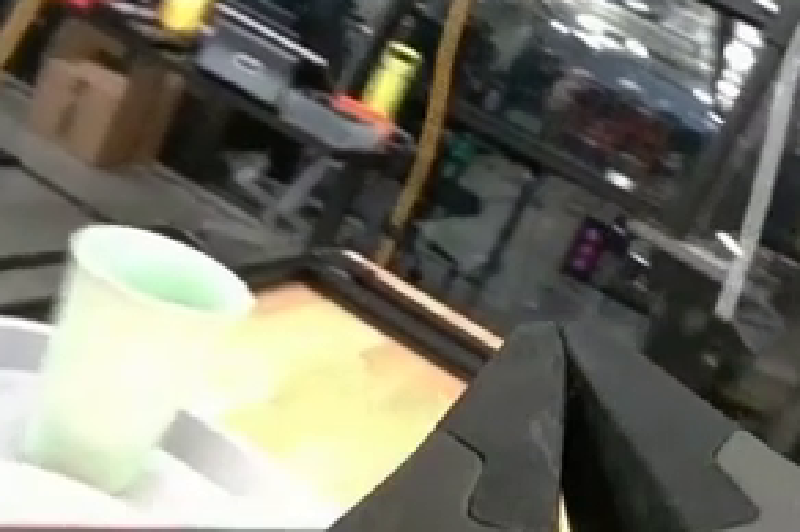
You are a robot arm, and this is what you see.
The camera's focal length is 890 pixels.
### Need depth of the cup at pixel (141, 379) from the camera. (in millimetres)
391

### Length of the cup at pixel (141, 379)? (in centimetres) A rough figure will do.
11

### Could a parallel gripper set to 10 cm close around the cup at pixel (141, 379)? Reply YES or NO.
YES

